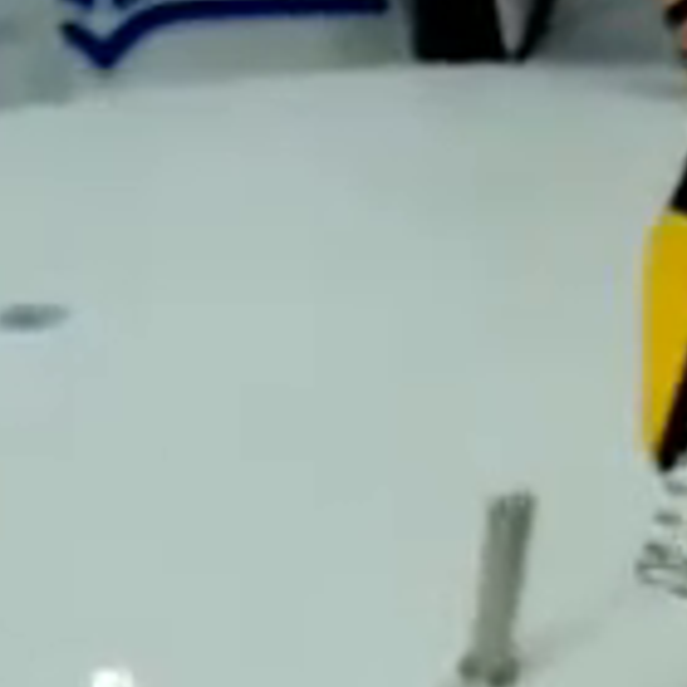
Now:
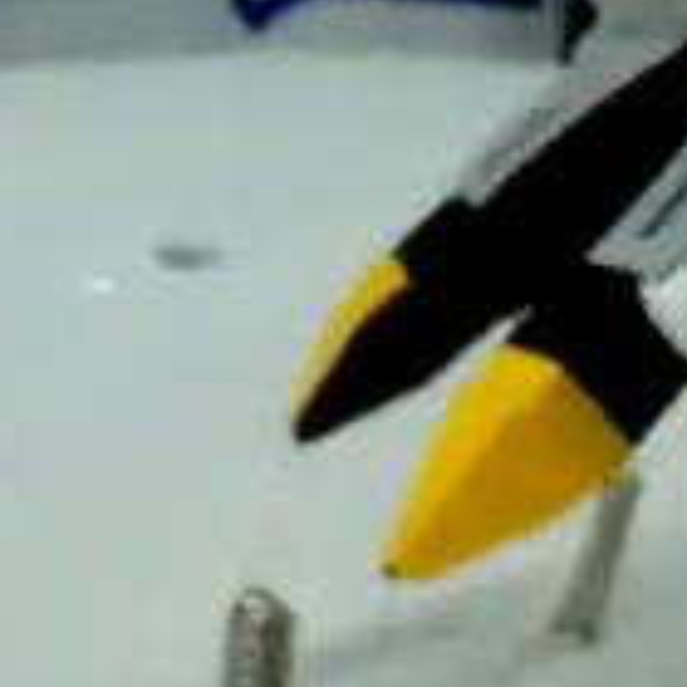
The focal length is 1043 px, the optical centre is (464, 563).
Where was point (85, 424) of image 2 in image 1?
out of view
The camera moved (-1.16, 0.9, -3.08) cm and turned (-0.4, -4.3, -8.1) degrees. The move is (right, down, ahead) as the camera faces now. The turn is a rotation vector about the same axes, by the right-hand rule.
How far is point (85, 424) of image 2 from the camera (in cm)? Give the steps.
Match in image 1: out of view, so can't triangulate
Depth: about 37.8 cm
